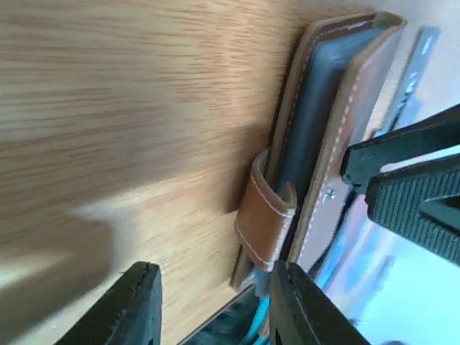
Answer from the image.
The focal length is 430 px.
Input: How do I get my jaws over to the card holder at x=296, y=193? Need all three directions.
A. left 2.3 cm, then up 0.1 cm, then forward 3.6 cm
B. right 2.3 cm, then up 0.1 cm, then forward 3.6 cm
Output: B
